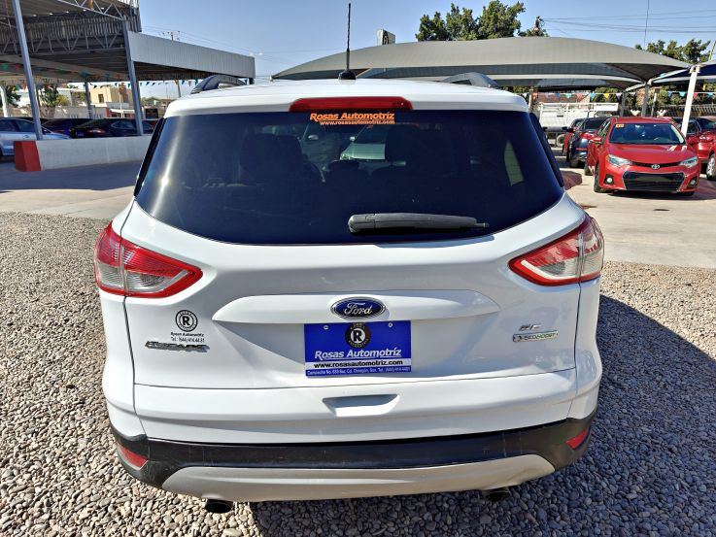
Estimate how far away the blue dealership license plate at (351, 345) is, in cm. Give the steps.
Endpoints: (304, 351), (411, 347)
Physical size ≈ 30.7 cm
Size in the image = √((411 - 304)² + (351 - 347)²) = 107 px
Focal length ≈ 480 px
Depth = focal length · physical size / size in the image = 480 · 30.7 / 107 = 137.7 cm
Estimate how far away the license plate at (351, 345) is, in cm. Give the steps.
Endpoints: (304, 351), (411, 347)
Physical size ≈ 30.6 cm
Size in the image = √((411 - 304)² + (351 - 347)²) = 107 px
Depth = focal length · physical size / size in the image = 480 · 30.6 / 107 = 137.3 cm
